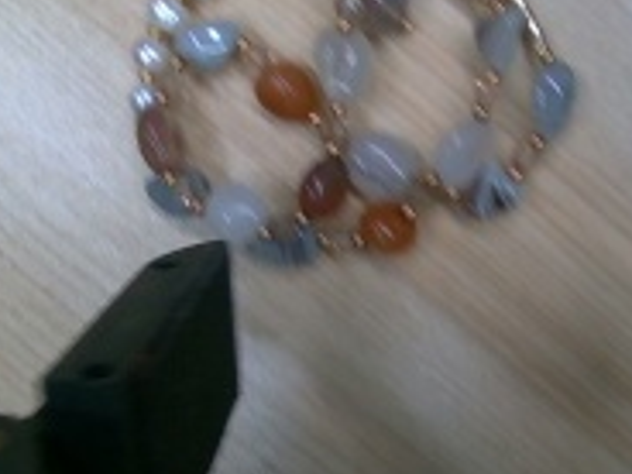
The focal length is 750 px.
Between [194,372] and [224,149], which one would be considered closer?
[194,372]

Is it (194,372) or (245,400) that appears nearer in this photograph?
(194,372)

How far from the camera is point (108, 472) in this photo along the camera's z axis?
6.8cm

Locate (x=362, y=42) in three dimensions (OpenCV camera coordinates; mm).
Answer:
(7, -29, 114)

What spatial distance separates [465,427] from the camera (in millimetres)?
118

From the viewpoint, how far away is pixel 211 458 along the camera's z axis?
0.084 meters

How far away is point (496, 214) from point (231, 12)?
51mm

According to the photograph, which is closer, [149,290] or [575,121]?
[149,290]

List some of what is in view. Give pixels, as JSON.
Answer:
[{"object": "bracelet", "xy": [348, 91]}]

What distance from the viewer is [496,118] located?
113 millimetres

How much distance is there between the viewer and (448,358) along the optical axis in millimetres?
117

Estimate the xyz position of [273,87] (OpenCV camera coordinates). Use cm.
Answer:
(-0.6, -2.2, 11.5)

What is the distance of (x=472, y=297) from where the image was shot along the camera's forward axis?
0.116 metres

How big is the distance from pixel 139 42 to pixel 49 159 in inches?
0.93

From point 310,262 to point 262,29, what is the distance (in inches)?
1.45

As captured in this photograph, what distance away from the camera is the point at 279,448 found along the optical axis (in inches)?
4.84

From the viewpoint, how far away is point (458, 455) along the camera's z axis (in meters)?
0.118

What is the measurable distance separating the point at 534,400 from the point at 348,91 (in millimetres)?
57
